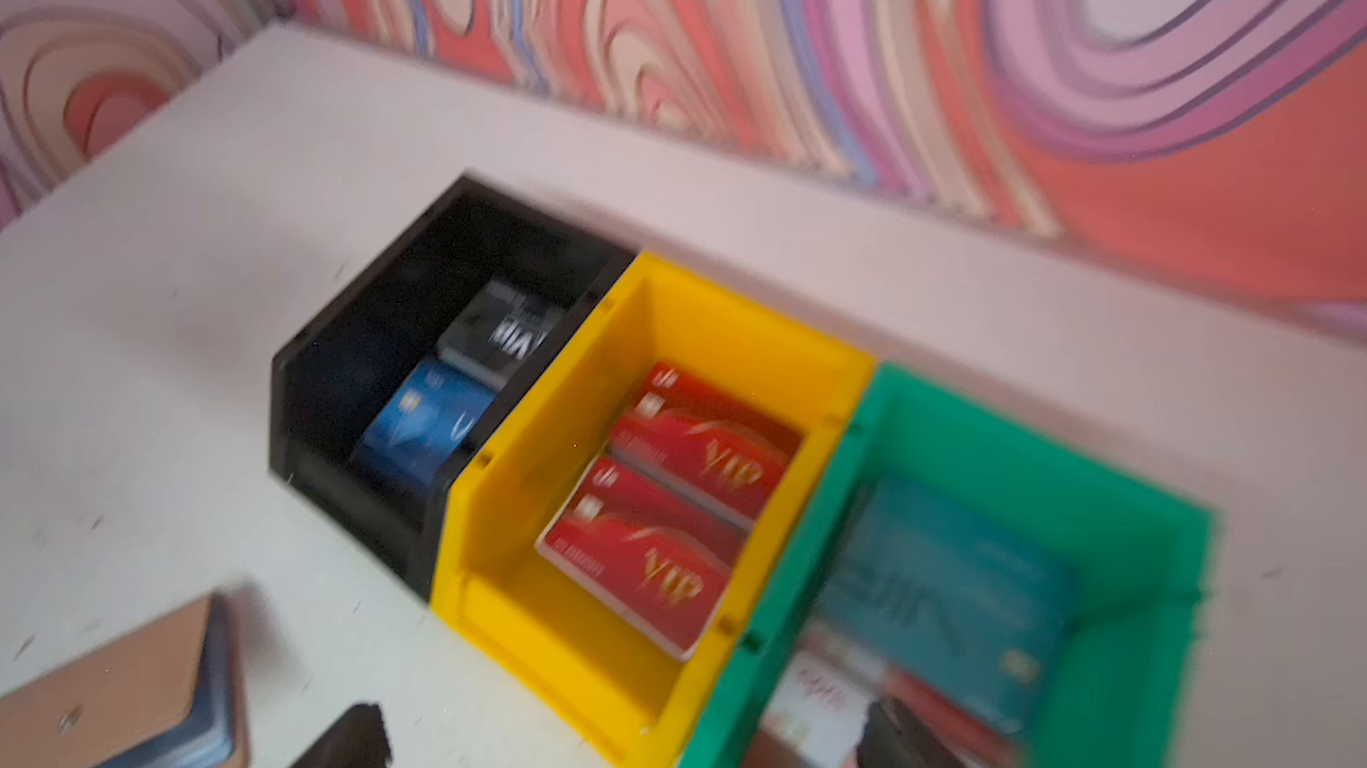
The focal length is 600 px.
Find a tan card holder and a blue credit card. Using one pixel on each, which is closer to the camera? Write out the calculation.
Tan card holder: at (110, 700), depth: about 26.3 cm
Blue credit card: at (421, 427), depth: about 33.1 cm
Depths: 26.3 < 33.1
Closer: tan card holder
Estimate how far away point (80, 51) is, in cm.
54.9
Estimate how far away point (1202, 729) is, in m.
0.243
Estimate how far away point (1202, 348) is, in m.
0.329
